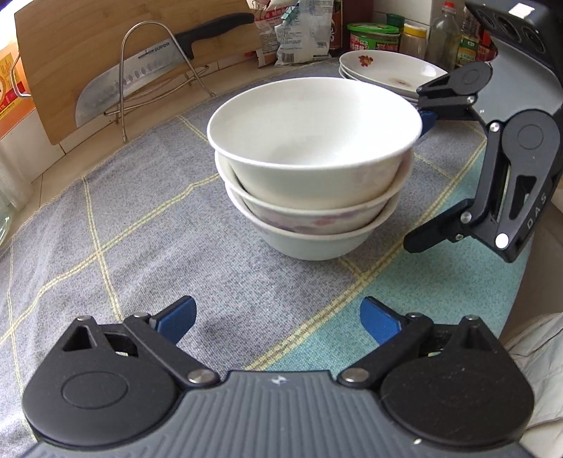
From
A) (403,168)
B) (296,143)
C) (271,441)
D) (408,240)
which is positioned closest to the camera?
(271,441)

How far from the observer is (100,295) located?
0.549 feet

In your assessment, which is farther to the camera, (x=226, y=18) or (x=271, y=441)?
(x=226, y=18)

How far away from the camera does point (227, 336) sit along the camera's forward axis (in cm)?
14.8

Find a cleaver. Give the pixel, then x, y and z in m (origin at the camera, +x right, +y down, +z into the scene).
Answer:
(140, 81), at (-0.184, -0.206, 0.272)

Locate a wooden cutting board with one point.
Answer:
(88, 42)

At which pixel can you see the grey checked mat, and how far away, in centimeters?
(140, 229), 20.3 centimeters

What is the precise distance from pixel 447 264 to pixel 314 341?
0.362ft

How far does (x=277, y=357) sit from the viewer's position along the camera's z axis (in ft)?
0.454

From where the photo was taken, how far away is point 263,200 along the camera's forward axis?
0.377 ft

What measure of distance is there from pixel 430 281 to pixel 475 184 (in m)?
0.135

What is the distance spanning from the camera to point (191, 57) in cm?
29.2

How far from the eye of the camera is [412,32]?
34.0 centimetres

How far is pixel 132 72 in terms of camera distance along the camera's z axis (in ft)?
0.840

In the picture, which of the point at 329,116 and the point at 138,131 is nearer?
the point at 329,116

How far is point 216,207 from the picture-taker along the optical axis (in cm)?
20.8

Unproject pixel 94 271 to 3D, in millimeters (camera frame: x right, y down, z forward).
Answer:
(-155, 30, 181)

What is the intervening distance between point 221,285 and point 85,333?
0.103 meters

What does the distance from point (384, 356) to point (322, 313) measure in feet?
0.287

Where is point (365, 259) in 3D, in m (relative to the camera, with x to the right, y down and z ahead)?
(0.059, 0.017, 0.171)
